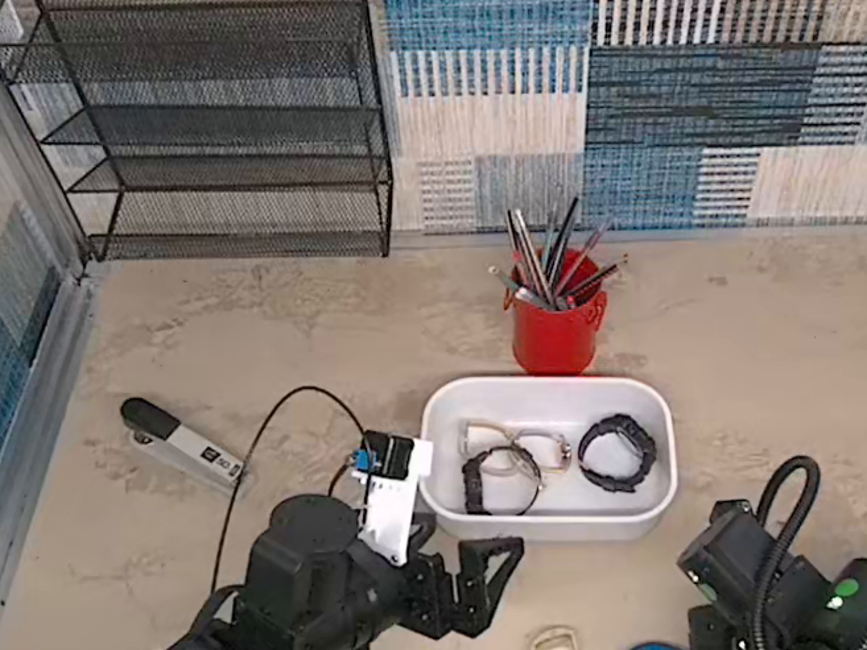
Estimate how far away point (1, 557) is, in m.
1.000
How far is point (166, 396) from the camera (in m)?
1.093
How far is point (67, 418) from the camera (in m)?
1.079
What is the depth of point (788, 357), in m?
1.117
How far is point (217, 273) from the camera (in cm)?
120.4
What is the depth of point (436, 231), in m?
1.261
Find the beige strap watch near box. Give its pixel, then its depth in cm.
(561, 451), 101.0 cm
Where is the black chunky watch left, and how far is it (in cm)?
(473, 479), 96.2 cm
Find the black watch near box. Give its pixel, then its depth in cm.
(622, 423), 100.4 cm
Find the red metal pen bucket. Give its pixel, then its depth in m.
(560, 335), 1.096 m
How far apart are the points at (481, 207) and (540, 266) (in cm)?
21.9
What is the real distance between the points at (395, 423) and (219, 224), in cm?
37.9
